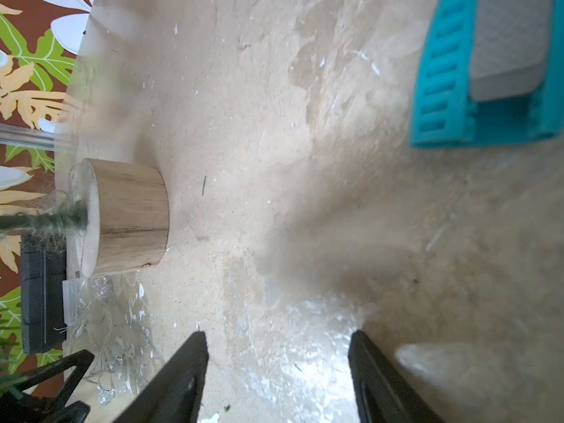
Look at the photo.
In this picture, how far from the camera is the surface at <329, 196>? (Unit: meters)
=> Its depth is about 0.107 meters.
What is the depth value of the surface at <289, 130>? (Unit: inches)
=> 4.7 inches.
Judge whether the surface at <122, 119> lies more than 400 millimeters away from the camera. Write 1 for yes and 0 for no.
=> 0
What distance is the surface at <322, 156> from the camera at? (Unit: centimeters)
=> Estimated at 10.9 centimeters.
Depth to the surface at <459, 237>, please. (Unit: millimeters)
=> It's roughly 78 millimeters from the lens.
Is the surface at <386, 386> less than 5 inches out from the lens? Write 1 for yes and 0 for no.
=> 1
